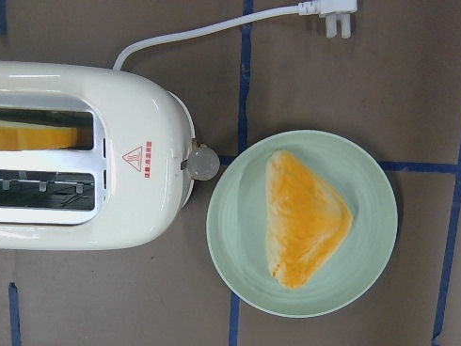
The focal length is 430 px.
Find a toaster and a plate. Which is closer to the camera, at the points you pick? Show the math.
Toaster: at (50, 155), depth: about 30.3 cm
Plate: at (236, 225), depth: about 47.0 cm
Depths: 30.3 < 47.0
Answer: toaster
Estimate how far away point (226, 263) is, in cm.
46.8
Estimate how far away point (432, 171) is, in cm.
47.2
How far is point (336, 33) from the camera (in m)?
0.427
